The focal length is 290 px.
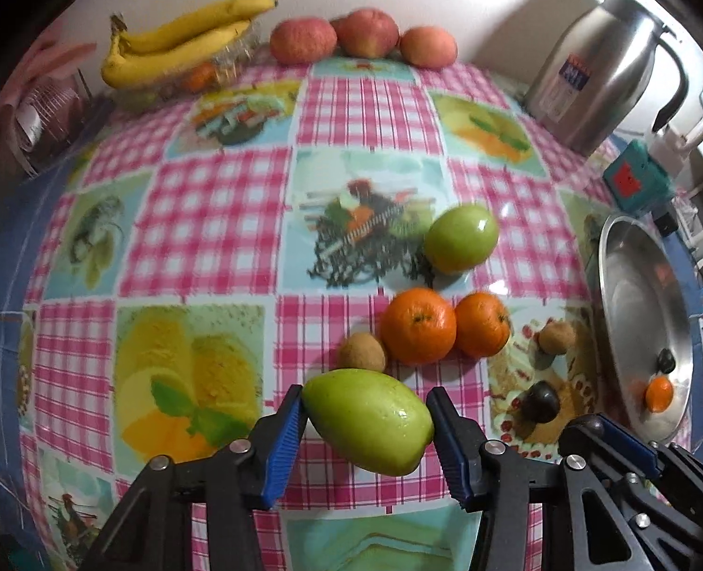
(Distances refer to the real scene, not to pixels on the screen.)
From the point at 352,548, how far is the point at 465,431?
0.361 feet

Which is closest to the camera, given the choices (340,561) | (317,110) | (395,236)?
(340,561)

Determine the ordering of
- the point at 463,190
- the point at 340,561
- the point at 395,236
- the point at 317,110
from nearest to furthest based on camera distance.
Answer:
the point at 340,561, the point at 395,236, the point at 463,190, the point at 317,110

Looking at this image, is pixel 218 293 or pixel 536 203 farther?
pixel 536 203

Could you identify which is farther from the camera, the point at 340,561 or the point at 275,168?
the point at 275,168

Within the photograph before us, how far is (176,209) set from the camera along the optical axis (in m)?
0.18

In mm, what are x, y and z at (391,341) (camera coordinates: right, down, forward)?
(20, 28, 138)

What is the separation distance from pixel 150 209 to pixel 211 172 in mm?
58

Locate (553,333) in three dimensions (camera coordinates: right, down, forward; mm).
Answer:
(133, 28, 152)

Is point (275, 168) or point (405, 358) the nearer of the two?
point (405, 358)

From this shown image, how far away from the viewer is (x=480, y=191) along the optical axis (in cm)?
20.8

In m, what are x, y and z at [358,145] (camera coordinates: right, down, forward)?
(0.005, -0.114, 0.213)

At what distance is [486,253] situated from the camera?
0.508 feet

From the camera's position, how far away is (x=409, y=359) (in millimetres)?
137

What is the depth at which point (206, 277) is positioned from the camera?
166mm

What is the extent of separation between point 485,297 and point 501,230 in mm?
82

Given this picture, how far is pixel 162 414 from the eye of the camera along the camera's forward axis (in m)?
0.13

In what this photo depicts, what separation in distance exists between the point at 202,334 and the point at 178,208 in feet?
0.34

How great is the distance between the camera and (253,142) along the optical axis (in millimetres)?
209

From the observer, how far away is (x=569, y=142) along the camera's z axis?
25.8 cm

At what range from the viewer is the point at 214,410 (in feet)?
0.45

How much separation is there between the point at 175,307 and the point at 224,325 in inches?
1.52

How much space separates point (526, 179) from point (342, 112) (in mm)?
180
